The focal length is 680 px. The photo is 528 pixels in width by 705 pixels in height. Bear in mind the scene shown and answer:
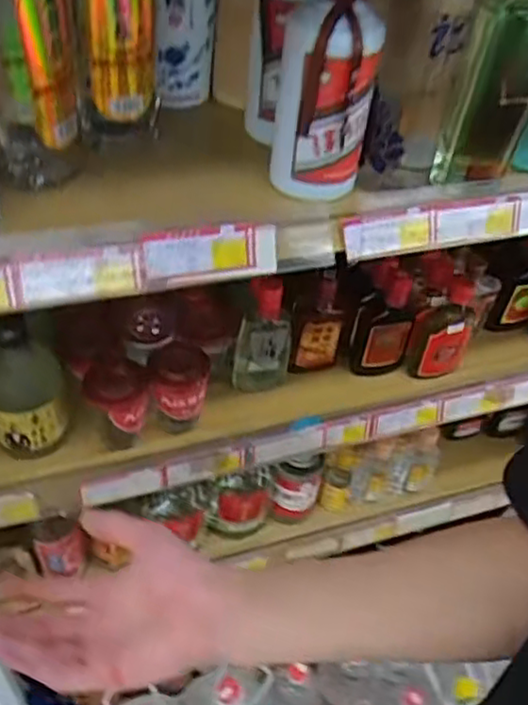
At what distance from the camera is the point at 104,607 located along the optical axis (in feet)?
1.689

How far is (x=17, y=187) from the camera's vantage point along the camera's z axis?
22.77 inches

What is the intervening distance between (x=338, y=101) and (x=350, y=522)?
0.685 m

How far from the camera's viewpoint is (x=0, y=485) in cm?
71.9

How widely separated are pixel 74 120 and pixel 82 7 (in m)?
0.086

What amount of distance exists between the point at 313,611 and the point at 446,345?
0.460 metres

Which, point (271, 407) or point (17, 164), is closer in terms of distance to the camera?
point (17, 164)

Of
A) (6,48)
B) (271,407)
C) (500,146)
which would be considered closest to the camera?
(6,48)

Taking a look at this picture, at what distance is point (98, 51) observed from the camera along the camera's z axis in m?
0.565

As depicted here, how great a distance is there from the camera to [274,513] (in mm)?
1016

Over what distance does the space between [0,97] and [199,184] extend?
18.1cm

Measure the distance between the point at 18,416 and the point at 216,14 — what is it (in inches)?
17.34

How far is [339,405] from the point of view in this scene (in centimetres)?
83.2

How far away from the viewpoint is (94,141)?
0.622 meters

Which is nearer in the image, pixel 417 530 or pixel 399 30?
pixel 399 30

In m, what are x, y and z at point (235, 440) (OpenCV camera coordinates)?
(-0.032, 0.100, 0.772)

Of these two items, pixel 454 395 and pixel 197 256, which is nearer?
pixel 197 256

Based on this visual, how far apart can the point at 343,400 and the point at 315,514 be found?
0.267m

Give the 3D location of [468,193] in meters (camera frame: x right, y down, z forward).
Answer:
(0.189, -0.146, 0.624)

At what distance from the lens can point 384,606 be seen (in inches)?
17.52

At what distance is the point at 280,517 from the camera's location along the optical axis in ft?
3.344

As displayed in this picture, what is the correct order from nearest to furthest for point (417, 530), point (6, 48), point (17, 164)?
point (6, 48), point (17, 164), point (417, 530)

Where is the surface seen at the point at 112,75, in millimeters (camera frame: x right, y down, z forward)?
(-131, -239, 584)
